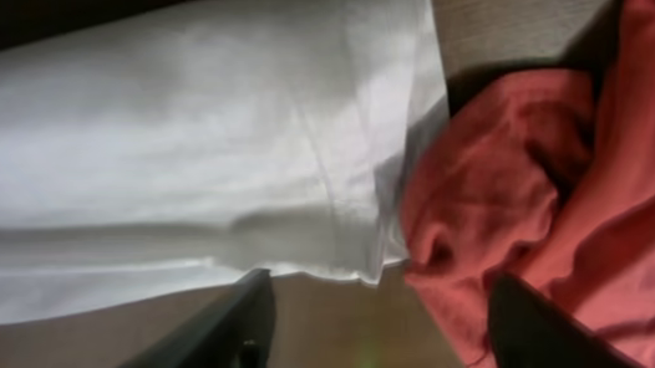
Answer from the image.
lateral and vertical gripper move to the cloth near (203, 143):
left: 6 centimetres and up: 2 centimetres
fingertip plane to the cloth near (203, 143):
5 centimetres
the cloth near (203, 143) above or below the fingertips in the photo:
above
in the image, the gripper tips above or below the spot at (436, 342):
above
